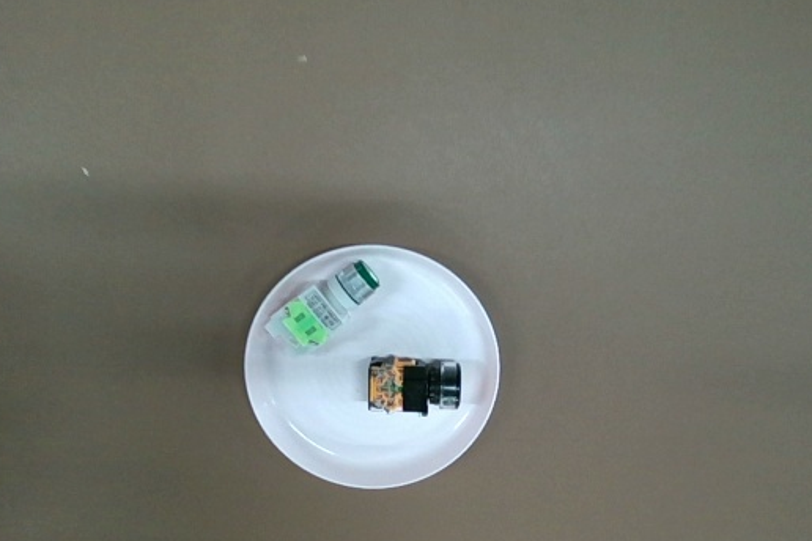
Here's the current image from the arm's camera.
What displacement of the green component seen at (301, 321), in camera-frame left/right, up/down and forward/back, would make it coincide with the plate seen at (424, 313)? right 84 millimetres / up 7 millimetres / forward 31 millimetres
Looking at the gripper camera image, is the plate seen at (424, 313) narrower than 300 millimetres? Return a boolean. true
